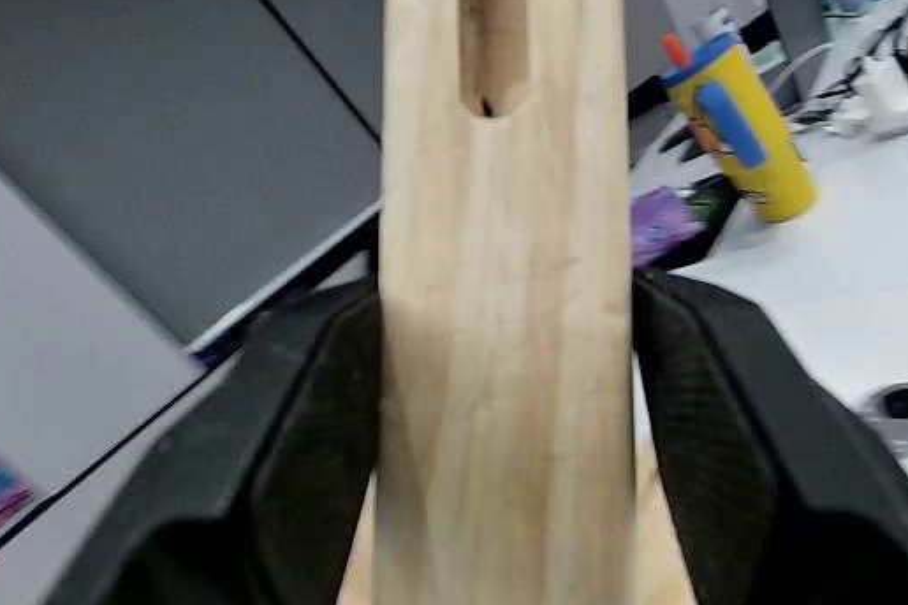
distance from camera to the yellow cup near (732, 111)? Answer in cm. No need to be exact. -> 53 centimetres
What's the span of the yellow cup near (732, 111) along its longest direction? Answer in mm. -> 210 millimetres
